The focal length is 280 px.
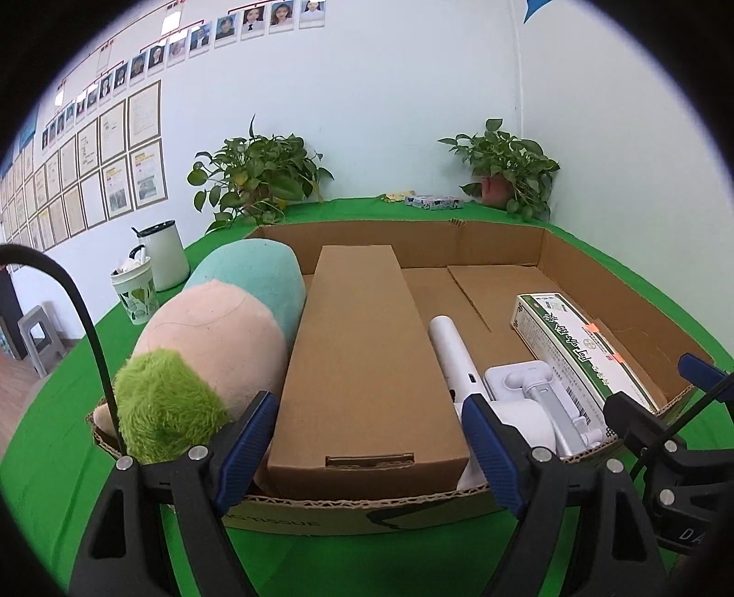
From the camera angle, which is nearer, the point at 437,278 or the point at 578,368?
the point at 578,368

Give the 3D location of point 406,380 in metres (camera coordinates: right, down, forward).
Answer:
(0.018, 0.031, 0.135)

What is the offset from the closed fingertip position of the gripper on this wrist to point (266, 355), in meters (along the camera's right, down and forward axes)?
(-0.052, -0.015, 0.004)

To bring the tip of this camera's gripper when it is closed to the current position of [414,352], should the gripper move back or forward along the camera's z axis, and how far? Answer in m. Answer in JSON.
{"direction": "forward", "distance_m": 0.025}

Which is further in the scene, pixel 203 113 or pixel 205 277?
pixel 203 113

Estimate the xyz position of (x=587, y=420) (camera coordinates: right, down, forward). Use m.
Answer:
(0.170, 0.081, 0.159)

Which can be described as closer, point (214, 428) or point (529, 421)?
point (214, 428)

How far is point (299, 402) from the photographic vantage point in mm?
120

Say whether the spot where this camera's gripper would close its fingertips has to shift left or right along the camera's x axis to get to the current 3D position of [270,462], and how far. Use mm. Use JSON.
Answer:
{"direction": "left", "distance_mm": 37}

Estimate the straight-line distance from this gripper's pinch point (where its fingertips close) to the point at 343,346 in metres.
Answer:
0.035

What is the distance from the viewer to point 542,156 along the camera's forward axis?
2.565 ft

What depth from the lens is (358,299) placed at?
206 millimetres

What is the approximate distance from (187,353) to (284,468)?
2.37 inches

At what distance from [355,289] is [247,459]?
16.2cm

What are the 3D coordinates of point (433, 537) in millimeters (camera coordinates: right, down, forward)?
(36, 123, 118)

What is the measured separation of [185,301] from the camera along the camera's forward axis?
0.124 metres

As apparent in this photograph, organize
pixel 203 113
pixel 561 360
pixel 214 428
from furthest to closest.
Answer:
1. pixel 203 113
2. pixel 561 360
3. pixel 214 428

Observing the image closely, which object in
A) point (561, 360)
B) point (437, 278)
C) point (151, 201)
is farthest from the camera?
point (151, 201)

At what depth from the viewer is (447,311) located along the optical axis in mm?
313

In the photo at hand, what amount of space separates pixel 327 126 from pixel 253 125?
1.062 feet

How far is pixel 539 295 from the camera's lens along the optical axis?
26.9 centimetres

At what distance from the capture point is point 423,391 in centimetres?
12.8

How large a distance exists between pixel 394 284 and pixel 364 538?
0.608 ft

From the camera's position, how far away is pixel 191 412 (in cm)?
8.4

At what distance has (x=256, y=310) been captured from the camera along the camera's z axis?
145 mm

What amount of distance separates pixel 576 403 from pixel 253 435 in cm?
22.9

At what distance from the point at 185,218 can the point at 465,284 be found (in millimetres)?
1322
